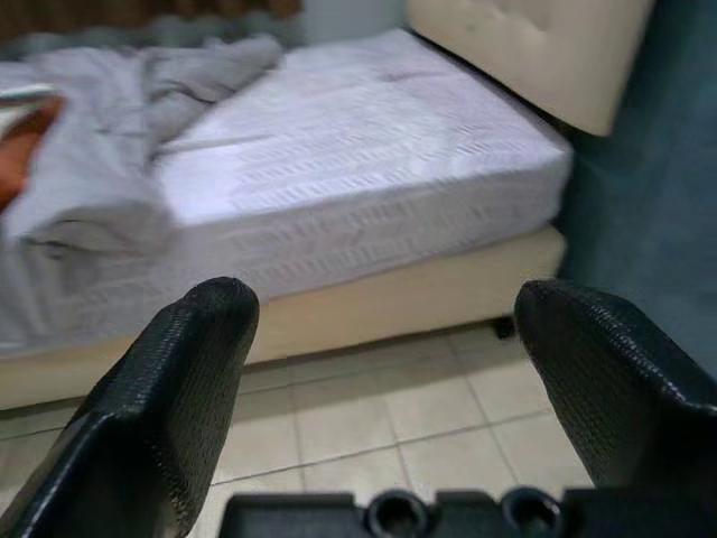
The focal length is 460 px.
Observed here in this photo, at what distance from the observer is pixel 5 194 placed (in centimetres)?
61.2

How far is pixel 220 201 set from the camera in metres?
0.754

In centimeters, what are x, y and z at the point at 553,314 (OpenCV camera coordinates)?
(3.8, 1.0, 8.8)

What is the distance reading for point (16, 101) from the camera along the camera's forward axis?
807 mm

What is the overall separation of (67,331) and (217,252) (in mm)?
251

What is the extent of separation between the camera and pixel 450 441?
0.889 meters

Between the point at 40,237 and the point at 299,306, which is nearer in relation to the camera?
the point at 40,237

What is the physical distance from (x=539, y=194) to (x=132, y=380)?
0.882 m

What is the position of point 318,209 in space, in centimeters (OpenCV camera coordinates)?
(-6.9, -9.3, 76.3)

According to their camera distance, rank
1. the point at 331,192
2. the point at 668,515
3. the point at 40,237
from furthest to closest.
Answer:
the point at 331,192
the point at 40,237
the point at 668,515

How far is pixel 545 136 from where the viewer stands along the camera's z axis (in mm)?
852

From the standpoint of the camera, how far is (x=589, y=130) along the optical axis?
78.3 centimetres

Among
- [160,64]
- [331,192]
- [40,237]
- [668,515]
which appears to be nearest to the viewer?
[668,515]

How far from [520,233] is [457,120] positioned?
259mm

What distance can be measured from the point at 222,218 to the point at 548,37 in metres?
0.648

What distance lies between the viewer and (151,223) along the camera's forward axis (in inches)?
27.15

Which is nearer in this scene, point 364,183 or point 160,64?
point 364,183

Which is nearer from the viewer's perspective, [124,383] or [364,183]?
[124,383]

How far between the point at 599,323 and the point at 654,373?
13 mm

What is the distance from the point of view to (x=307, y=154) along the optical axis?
85.6cm

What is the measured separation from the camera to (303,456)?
88.4 cm

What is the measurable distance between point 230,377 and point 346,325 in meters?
0.834

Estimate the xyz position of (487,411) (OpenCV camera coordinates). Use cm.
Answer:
(26.3, 30.1, 93.1)
